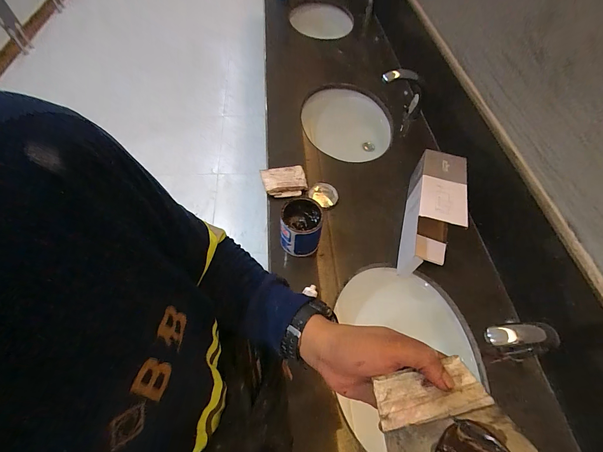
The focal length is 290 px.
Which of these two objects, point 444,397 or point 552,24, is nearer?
point 444,397

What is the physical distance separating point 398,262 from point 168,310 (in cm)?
62.1

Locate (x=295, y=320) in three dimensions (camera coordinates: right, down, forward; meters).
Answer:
(-0.007, 0.103, 0.317)

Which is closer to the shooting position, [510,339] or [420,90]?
[510,339]

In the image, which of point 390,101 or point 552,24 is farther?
point 390,101

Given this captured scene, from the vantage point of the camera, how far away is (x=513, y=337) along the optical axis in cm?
50.8

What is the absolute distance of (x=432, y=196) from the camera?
2.361ft

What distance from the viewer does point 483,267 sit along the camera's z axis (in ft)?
2.630

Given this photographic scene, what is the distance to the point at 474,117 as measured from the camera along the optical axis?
102.0 centimetres

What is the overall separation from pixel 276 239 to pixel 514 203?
2.216ft

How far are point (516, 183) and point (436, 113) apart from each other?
38.8 cm

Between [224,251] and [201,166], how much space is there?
1.790m

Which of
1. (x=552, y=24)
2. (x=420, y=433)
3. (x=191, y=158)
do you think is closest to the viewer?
(x=420, y=433)

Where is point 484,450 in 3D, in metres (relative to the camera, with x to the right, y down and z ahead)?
(0.133, 0.163, 0.210)

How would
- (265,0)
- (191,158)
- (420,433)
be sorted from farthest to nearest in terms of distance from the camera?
(191,158) → (265,0) → (420,433)

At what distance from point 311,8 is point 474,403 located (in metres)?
1.766

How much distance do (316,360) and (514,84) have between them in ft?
3.085

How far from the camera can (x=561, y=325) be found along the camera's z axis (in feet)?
2.154

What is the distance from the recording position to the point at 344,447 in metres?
0.537

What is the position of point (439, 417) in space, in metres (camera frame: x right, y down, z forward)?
(0.111, 0.154, 0.232)

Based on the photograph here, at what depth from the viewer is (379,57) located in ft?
3.631

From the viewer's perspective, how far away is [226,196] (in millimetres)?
2022

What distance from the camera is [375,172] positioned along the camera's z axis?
0.950 meters
